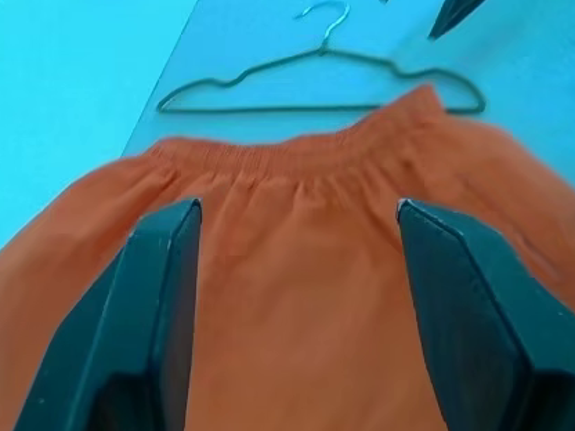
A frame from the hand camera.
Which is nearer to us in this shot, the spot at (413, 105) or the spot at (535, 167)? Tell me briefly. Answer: The spot at (535, 167), it seems.
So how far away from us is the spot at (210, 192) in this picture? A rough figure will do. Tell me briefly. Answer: 380 mm from the camera.
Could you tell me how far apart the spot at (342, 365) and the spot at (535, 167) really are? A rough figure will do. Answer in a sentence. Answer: They're about 147 mm apart.
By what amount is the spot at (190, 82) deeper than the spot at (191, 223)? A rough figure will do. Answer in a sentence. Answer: The spot at (190, 82) is farther by 446 mm.
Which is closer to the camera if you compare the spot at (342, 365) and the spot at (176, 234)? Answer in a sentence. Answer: That would be the spot at (176, 234).
